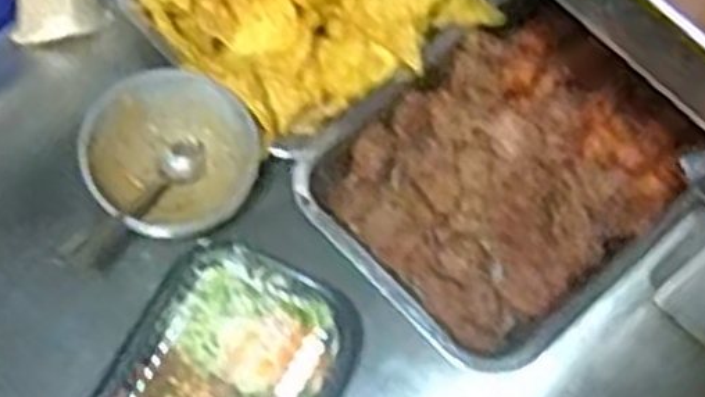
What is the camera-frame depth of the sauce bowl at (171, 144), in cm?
68.5
